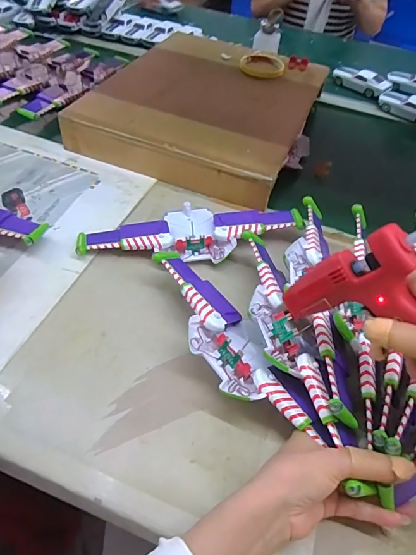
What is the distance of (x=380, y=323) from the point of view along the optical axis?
28.9 centimetres

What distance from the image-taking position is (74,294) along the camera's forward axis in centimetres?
48.4

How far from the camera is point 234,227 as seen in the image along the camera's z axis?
52.2cm

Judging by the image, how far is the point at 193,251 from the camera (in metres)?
0.518

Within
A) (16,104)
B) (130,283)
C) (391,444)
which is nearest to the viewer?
(391,444)

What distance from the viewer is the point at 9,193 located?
589 mm

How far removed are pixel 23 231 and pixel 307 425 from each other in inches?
15.84

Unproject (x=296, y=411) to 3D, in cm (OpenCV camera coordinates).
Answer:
(7.8, 11.9, 35.5)

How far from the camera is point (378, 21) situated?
4.334ft

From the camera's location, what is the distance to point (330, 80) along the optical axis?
92.7cm

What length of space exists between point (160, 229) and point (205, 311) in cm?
16.0

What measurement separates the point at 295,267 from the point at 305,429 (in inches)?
6.80

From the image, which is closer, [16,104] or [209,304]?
[209,304]

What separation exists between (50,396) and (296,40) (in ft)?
3.802

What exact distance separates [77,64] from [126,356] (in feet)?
2.298

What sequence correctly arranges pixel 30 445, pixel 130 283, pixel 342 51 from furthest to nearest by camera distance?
pixel 342 51 → pixel 130 283 → pixel 30 445

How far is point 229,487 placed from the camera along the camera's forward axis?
358mm

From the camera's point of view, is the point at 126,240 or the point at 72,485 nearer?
the point at 72,485

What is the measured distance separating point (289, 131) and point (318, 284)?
45.8 centimetres

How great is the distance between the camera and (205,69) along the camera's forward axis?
757 mm

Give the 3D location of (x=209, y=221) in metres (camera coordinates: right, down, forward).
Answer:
(0.002, -0.076, 0.543)

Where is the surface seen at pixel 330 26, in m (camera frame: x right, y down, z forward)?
(0.409, -0.834, 1.332)

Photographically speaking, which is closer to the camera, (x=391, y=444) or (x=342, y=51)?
(x=391, y=444)
